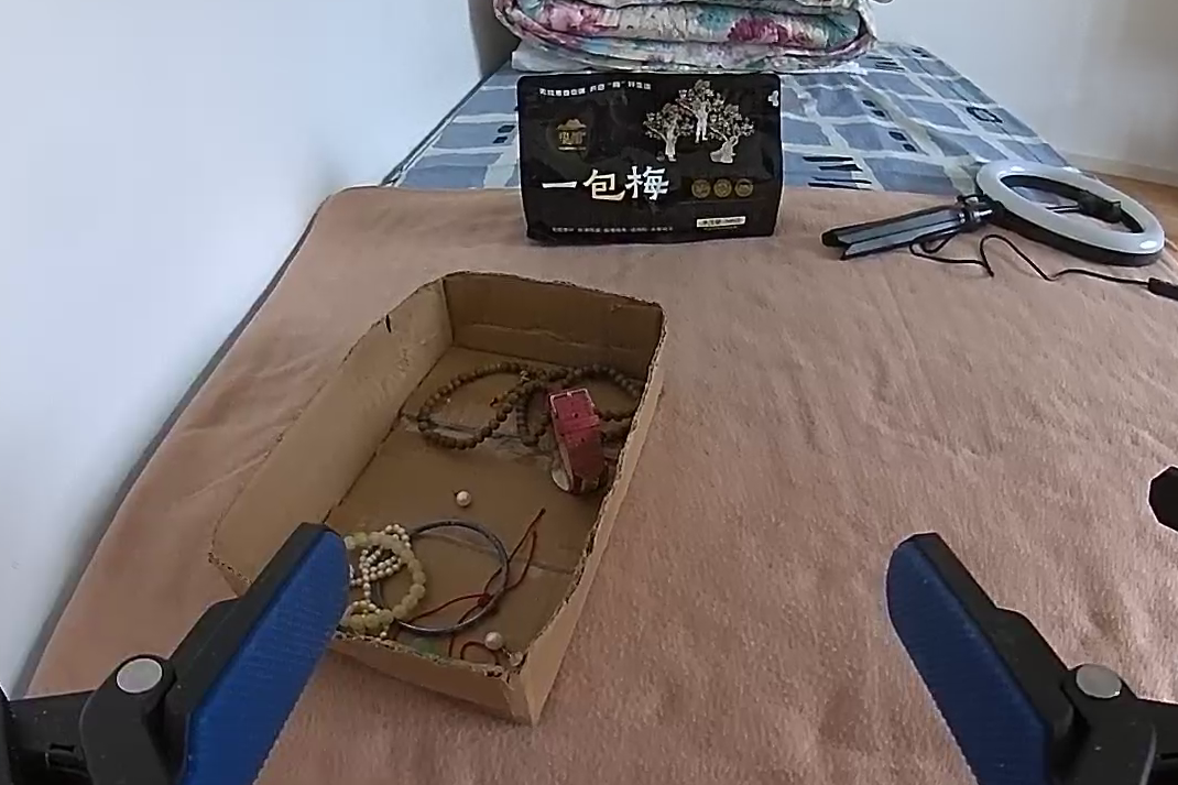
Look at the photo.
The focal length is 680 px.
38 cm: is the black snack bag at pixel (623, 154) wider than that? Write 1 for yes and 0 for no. 0
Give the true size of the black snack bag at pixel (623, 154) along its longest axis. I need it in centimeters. Approximately 23.4 cm.
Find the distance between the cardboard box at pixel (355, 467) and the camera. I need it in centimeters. Approximately 38.5 cm.
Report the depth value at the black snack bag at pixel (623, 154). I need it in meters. Approximately 0.582 m.
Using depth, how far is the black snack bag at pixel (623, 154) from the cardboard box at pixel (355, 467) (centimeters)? Approximately 35.2 cm.
